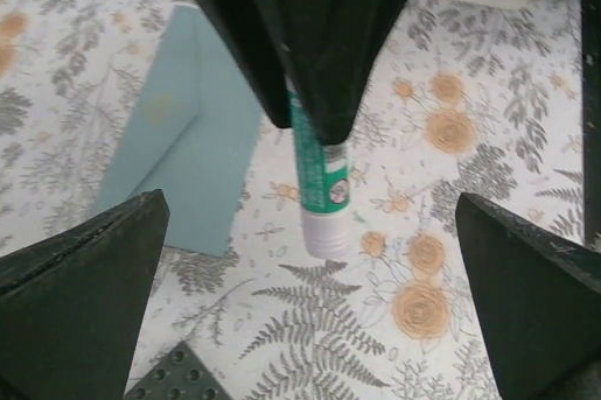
<question>How far do I need to slide sideways to line up with the studded grey plate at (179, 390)?
a. right 0.09 meters
b. left 0.09 meters</question>
<answer>b. left 0.09 meters</answer>
<question>Does the green label lie closer than 0.06 meters to the tips of the claw?
a. Yes
b. No</question>
<answer>a. Yes</answer>
